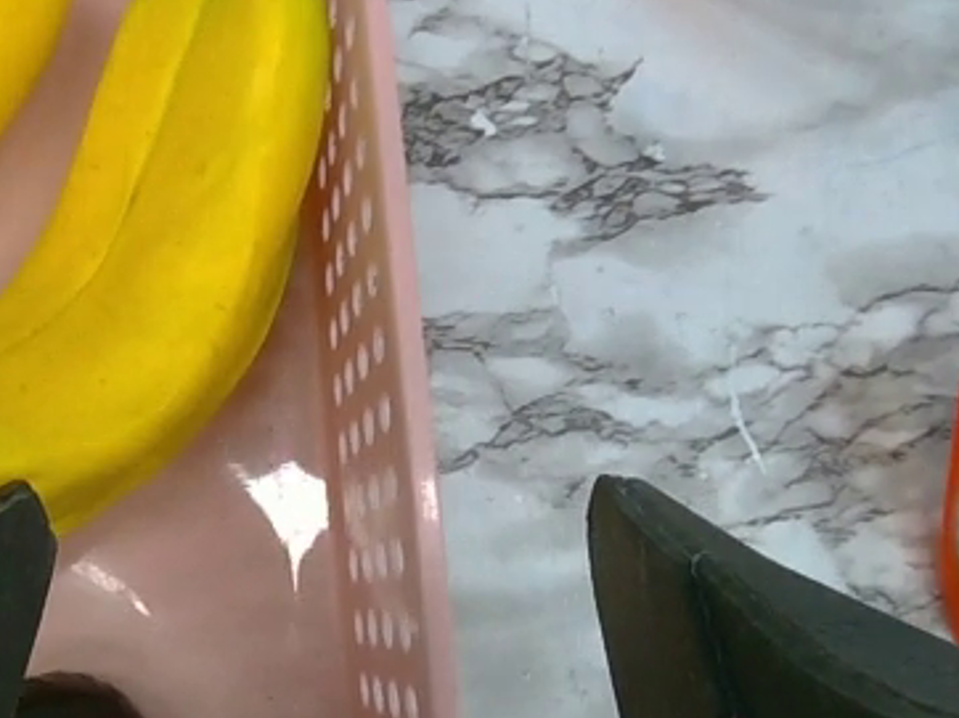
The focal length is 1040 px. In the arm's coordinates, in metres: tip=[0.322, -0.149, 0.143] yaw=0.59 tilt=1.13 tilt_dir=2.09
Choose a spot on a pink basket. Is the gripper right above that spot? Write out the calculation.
Pink basket: pixel (260, 594)
Going straight down, the gripper lands at: (266, 566)
Gap right in the picture ≈ -0.002 m
Gap up in the picture ≈ -0.006 m
Picture right, in the arm's axes = (cos(yaw), sin(yaw)) = (cos(0.59), sin(0.59)) = (0.831, 0.556)
Picture up, in the arm's axes = (-sin(yaw), cos(yaw)) = (-0.556, 0.831)
Move = gap right × picture right + gap up × picture up = -0.002 × (0.831, 0.556) + (-0.006) × (-0.556, 0.831) = (0.002, -0.006) m
Target = tip + move = (0.322, -0.149) + (0.002, -0.006) = (0.324, -0.155) m
Length of the move = √(0.002² + (-0.006)²) = 0.006 m
Lined up (within 0.02 m)? 0.006 < 0.02, so yes
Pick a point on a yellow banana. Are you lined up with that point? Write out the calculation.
Yellow banana: pixel (83, 409)
Going straight down, the gripper lands at: (266, 566)
Gap right in the picture ≈ -0.042 m
Gap up in the picture ≈ 0.029 m
Picture right, in the arm's axes = (cos(yaw), sin(yaw)) = (cos(0.59), sin(0.59)) = (0.831, 0.556)
Picture up, in the arm's axes = (-sin(yaw), cos(yaw)) = (-0.556, 0.831)
Move = gap right × picture right + gap up × picture up = -0.042 × (0.831, 0.556) + 0.029 × (-0.556, 0.831) = (-0.051, 0.001) m
Target = tip + move = (0.322, -0.149) + (-0.051, 0.001) = (0.271, -0.148) m
Length of the move = √((-0.051)² + 0.001²) = 0.051 m
Lined up (within 0.02 m)? 0.051 ≥ 0.02, so no
